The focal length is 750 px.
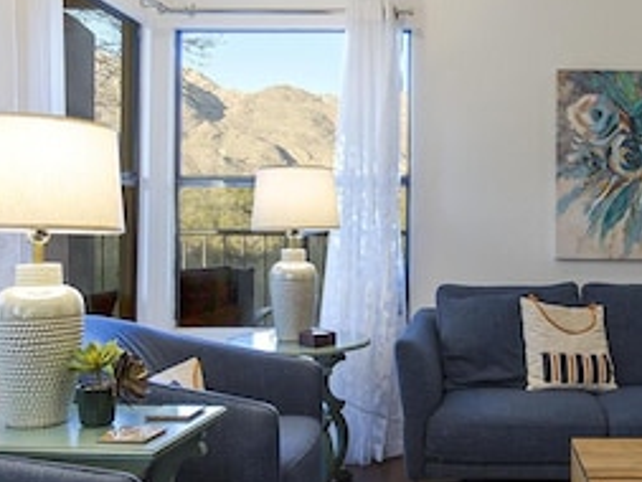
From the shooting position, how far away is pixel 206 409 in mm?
2007

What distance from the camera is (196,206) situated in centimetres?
406

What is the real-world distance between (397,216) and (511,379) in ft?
3.15

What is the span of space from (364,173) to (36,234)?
6.03ft

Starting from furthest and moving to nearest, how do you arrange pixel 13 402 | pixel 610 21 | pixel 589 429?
1. pixel 610 21
2. pixel 589 429
3. pixel 13 402

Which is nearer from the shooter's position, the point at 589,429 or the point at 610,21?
the point at 589,429

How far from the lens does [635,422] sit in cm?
258

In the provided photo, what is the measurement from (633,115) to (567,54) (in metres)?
0.44

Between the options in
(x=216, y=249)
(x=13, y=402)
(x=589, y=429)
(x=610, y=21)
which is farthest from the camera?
(x=216, y=249)

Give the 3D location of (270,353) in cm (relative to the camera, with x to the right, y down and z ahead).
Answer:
(-16, 41, 284)

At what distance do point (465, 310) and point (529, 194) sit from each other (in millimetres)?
752

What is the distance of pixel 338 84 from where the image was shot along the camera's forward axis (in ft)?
12.6

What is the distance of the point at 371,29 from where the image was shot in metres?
3.57

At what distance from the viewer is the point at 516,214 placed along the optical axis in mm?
3562

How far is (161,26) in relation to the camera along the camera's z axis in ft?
13.1

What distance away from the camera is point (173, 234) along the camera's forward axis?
4038 mm

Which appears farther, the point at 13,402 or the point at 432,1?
the point at 432,1

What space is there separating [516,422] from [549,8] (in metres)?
2.04

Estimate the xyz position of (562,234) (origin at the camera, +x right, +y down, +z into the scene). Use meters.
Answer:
(1.17, -0.03, 3.47)

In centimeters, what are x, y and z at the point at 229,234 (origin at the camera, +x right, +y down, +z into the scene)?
(-42, -3, 405)

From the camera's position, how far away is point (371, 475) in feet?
11.2

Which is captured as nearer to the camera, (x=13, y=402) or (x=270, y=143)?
(x=13, y=402)

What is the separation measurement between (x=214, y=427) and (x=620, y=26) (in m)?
2.66
